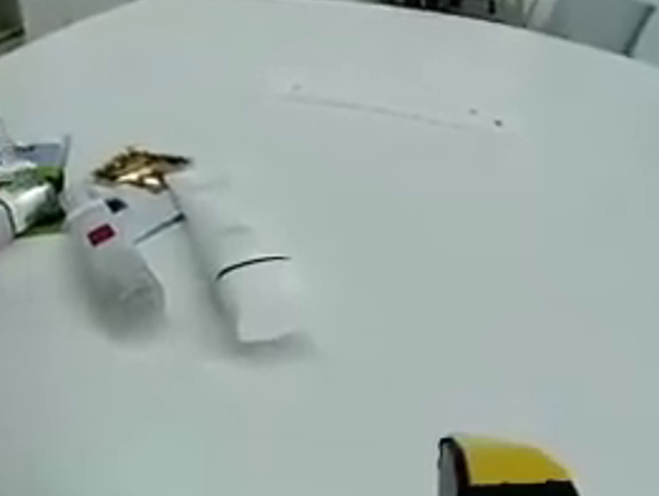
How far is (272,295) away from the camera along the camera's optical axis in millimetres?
269

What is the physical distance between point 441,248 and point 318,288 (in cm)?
10.0

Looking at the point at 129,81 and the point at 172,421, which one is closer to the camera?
the point at 172,421

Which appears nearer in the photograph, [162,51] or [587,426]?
[587,426]

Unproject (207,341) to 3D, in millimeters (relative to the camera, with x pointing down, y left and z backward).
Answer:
(50, 64, -277)

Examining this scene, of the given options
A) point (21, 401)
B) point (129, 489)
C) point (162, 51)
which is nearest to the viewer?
point (129, 489)

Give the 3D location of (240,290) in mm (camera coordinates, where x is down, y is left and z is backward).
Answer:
(22, 45, -269)

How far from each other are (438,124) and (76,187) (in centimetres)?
36.0

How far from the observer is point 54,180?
37.8cm

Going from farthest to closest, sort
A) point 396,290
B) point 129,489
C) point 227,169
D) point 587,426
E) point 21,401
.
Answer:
point 227,169 > point 396,290 > point 587,426 > point 21,401 > point 129,489

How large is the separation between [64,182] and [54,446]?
0.246m

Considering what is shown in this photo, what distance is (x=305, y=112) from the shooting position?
1.761ft

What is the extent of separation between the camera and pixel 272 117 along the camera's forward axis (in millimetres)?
519

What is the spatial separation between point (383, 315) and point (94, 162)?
11.07 inches

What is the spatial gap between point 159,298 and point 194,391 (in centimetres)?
5.9

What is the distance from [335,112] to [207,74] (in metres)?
0.185

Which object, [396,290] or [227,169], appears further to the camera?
[227,169]

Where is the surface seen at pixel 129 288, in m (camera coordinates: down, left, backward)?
(0.022, 0.103, -0.262)

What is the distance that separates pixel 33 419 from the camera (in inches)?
8.54

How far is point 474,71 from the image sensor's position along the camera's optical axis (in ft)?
2.311

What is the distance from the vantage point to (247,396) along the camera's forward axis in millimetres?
251

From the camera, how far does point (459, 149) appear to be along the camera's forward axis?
49.4cm

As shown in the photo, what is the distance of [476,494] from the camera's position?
91 mm
